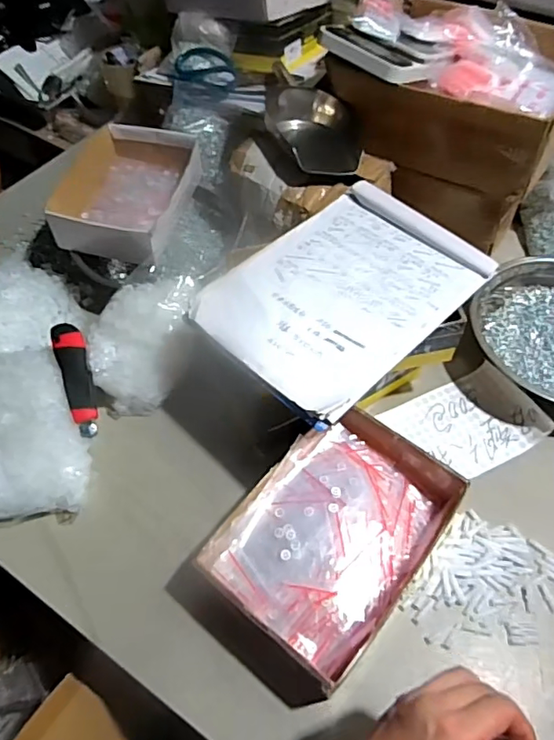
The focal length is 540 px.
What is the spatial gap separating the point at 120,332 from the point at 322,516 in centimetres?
34.4

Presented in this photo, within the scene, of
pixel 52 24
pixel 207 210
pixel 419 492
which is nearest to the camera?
pixel 419 492

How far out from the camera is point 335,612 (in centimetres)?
53.4

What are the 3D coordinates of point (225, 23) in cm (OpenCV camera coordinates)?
(-8.7, -58.2, 91.4)

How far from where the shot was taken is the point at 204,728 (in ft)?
1.63

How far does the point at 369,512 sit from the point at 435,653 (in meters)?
0.15

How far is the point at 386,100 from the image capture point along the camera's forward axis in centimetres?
73.5

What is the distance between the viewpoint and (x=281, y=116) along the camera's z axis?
80.5 centimetres

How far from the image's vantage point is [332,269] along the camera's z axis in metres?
0.64

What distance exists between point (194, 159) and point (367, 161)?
261 millimetres

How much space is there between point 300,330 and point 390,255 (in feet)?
0.50

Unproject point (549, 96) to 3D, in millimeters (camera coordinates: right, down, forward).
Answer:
(382, -383, 761)

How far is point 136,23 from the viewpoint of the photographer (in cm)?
108.4

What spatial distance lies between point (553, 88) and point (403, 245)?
363mm

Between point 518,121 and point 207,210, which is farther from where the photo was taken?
point 207,210

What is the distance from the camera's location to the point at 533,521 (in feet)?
2.11

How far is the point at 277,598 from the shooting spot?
54.1 cm

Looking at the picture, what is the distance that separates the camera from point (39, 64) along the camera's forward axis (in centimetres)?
118.9

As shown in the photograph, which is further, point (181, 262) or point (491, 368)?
point (181, 262)

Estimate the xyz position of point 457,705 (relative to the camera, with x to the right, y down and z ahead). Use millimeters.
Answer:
(124, 229, 371)

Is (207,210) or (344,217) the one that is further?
(207,210)

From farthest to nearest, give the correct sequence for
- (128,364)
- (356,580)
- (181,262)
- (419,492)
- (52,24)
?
1. (52,24)
2. (181,262)
3. (128,364)
4. (419,492)
5. (356,580)

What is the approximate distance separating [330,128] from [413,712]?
724mm
